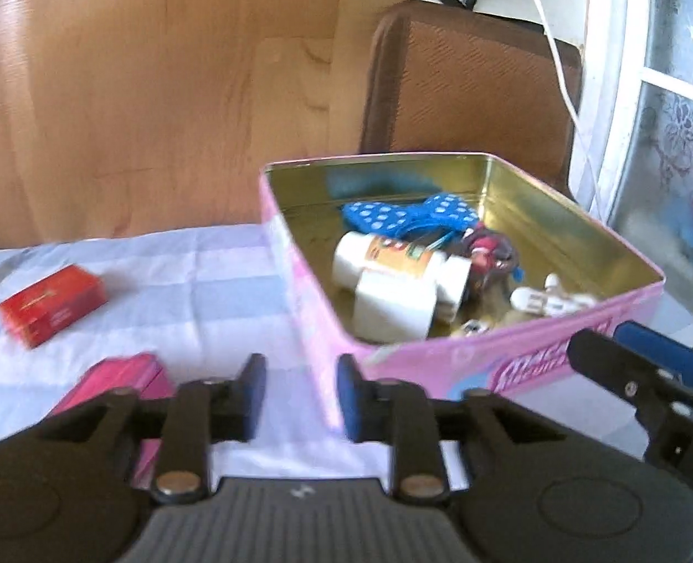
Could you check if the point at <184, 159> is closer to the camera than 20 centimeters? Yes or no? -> no
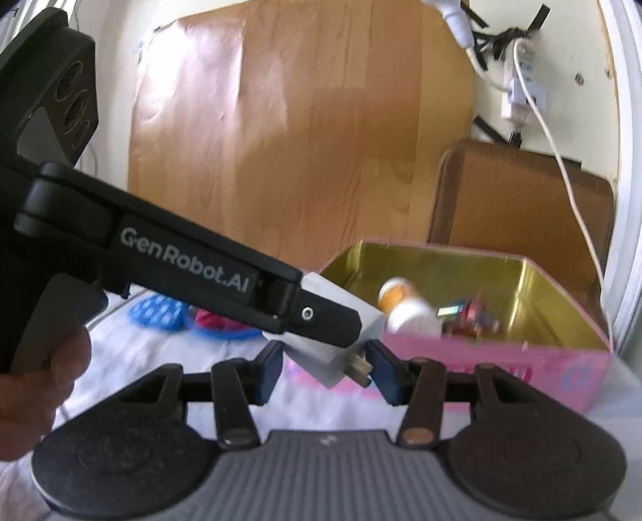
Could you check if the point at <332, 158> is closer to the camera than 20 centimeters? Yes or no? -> no
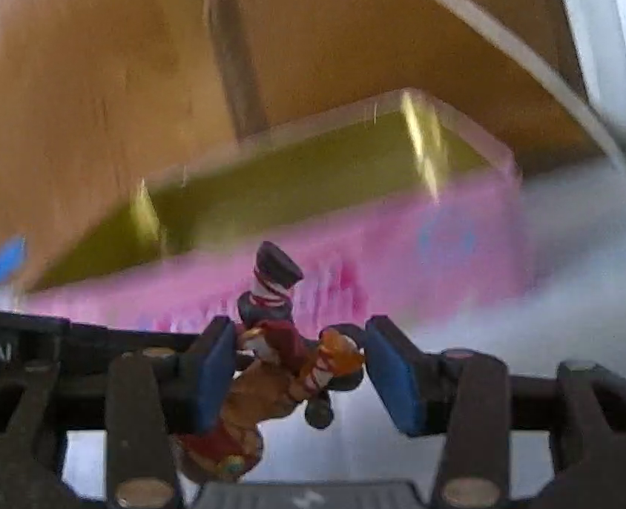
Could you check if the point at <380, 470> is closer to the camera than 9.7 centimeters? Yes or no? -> no
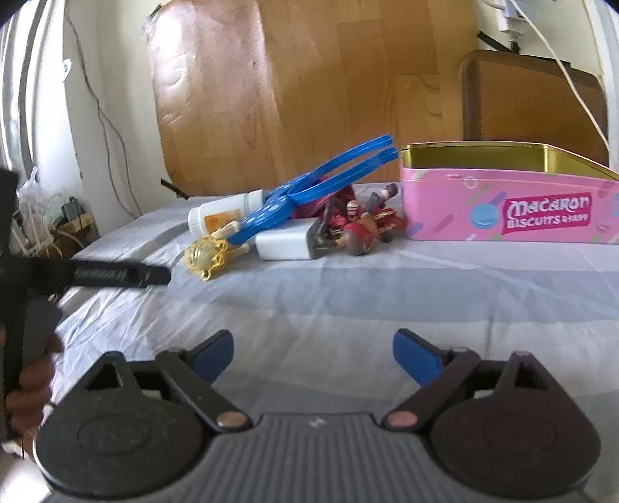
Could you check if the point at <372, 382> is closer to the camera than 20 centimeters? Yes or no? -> yes
